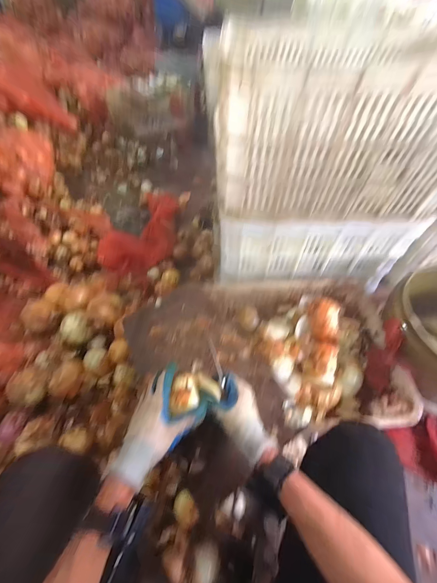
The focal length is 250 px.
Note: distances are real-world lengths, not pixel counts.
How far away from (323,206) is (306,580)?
717 mm

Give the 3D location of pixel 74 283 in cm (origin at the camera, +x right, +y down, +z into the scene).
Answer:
(-56.2, -3.3, 97.0)

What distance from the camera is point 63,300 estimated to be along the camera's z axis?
817 mm

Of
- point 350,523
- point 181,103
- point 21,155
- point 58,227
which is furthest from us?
point 181,103

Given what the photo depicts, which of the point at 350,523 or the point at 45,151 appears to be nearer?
the point at 350,523

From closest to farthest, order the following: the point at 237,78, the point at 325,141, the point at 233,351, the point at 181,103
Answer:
the point at 237,78 → the point at 325,141 → the point at 233,351 → the point at 181,103

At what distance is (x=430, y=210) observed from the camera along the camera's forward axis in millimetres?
570

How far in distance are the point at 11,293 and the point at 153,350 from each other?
2.325ft

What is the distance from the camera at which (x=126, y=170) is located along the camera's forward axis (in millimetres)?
1525

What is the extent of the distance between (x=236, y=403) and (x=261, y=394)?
110mm

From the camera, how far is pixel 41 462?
0.375m

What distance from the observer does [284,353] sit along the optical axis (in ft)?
1.960

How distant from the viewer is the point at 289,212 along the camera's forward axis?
1.916 feet

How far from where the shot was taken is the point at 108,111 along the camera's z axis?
5.583 feet

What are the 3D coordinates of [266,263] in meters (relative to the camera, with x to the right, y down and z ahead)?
(0.140, -0.081, 0.719)

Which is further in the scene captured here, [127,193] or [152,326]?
[127,193]

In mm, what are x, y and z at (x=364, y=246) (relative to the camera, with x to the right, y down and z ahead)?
(391, -120, 664)

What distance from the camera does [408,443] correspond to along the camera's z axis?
691mm

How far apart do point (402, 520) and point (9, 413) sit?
893 mm

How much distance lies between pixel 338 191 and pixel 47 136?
5.803 feet

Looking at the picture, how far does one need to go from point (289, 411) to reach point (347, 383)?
0.204 m

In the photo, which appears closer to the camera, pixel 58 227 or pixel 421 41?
pixel 421 41

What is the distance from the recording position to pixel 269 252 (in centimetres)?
68.1
